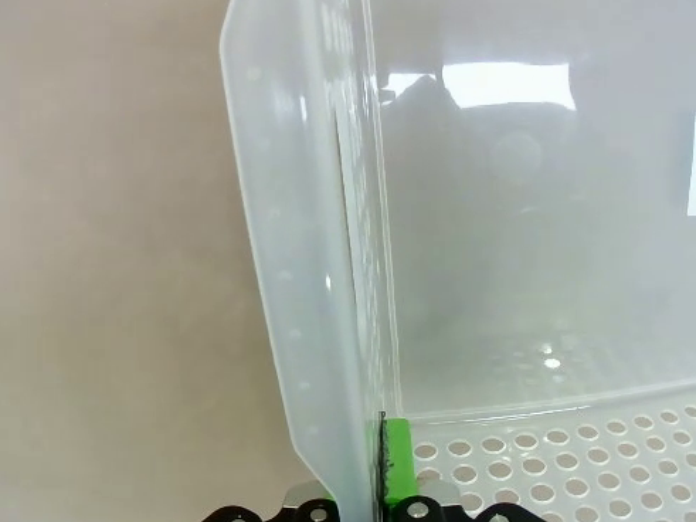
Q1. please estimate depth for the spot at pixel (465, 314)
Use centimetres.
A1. 17.7 cm

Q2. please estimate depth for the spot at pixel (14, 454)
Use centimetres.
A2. 22.1 cm

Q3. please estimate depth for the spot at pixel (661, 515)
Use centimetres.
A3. 13.0 cm

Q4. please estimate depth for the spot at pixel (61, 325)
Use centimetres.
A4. 18.6 cm

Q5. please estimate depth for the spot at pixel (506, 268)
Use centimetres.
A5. 17.1 cm

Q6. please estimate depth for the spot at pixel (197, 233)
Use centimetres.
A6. 16.7 cm

